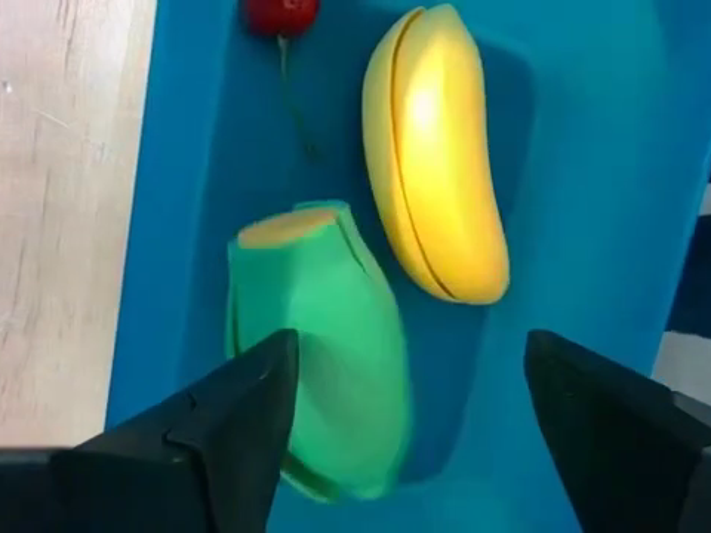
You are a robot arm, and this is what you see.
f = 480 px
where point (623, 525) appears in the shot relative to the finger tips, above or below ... below
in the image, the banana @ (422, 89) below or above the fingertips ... above
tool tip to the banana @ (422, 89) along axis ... 0.040 m
